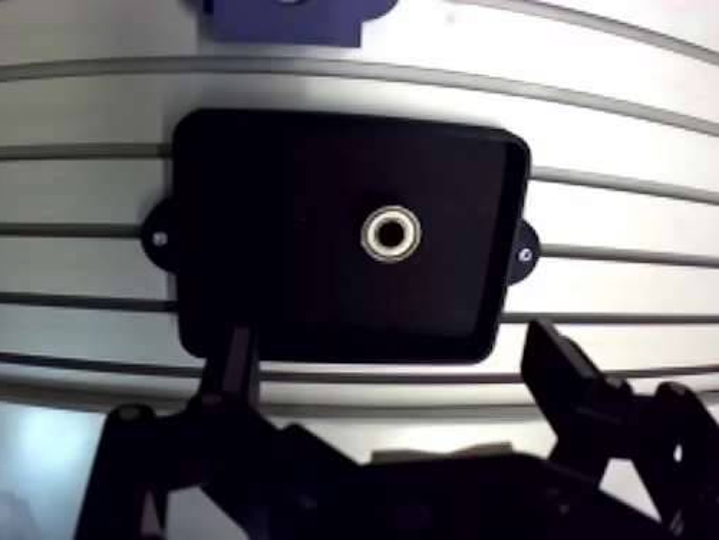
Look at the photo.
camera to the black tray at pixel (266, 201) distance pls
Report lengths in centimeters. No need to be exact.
About 30 centimeters
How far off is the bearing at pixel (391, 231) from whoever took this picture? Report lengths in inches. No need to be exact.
About 13 inches
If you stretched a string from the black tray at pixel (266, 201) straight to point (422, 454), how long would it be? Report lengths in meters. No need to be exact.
About 0.22 meters
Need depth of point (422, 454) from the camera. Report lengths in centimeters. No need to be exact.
About 40 centimeters
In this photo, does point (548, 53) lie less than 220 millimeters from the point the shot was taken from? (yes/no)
No
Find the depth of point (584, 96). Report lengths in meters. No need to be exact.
About 0.31 meters
